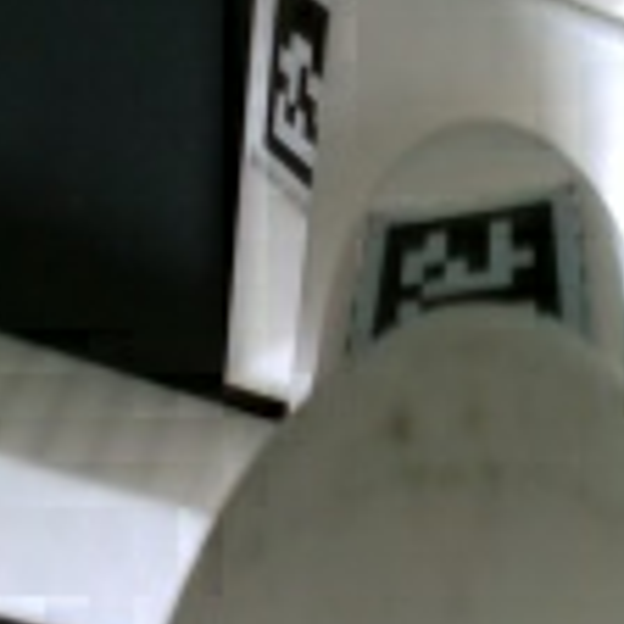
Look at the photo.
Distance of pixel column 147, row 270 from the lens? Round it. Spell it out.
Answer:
eight inches
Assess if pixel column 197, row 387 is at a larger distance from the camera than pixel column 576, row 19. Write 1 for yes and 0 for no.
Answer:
1
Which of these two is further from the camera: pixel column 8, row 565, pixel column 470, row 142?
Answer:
pixel column 8, row 565
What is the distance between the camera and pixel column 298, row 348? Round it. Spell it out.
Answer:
five inches
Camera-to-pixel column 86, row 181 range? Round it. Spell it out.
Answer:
eight inches
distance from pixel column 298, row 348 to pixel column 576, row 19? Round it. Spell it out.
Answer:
two inches
